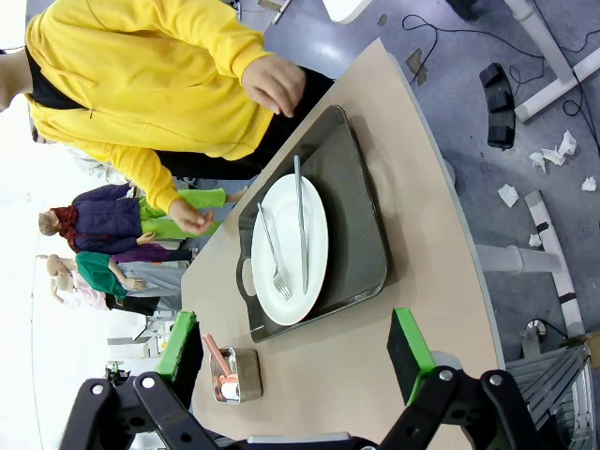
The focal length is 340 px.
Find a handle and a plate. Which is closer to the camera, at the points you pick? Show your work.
Handle: at (219, 358), depth ≈ 72.2 cm
Plate: at (279, 203), depth ≈ 62.2 cm
Compare the depths: 62.2 < 72.2
Closer to the camera: plate
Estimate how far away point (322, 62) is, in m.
2.14
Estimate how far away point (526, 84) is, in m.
1.01
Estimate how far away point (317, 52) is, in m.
2.21
